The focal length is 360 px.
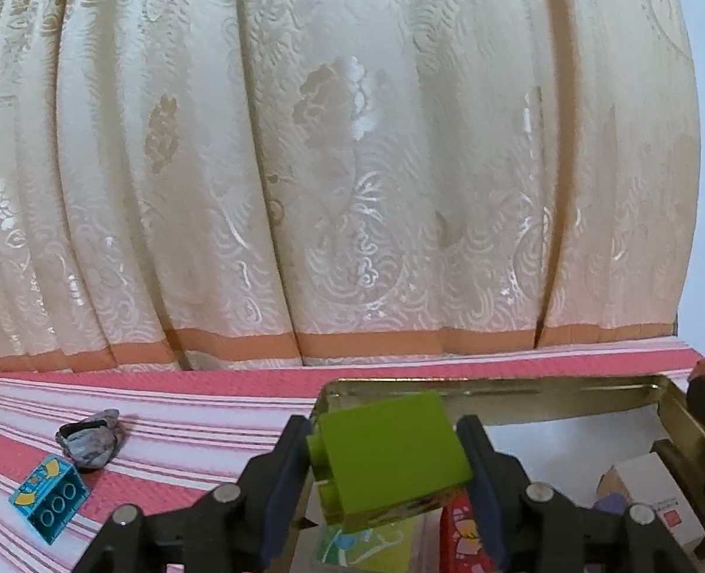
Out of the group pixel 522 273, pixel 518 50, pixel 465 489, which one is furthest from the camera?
pixel 522 273

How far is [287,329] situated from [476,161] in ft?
0.839

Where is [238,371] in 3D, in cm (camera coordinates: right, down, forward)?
(-12.7, 9.0, 37.4)

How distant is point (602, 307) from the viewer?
1.185ft

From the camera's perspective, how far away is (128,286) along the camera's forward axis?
0.340 metres

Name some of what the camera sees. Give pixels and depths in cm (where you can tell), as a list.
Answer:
- cream curtain [334,166]: 31.8 cm
- lime green block [390,457]: 8.9 cm
- red block [466,554]: 12.1 cm
- gold metal tray [510,388]: 24.2 cm
- teal block [48,495]
- green card box [369,548]: 13.4 cm

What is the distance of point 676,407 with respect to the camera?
0.187 meters

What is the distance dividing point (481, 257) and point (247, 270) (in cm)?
23.6

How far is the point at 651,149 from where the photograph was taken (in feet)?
0.926

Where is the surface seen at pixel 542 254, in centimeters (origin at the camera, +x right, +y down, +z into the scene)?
(19.5, -3.8, 33.6)

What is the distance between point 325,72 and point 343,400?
0.282m

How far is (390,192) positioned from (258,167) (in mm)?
128

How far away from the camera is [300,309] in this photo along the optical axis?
372 millimetres

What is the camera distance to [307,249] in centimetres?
35.1

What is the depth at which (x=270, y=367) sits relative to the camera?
14.94 inches

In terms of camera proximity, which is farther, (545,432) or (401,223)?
(401,223)

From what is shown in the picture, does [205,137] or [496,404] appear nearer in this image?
[496,404]

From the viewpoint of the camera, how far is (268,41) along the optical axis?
294 millimetres
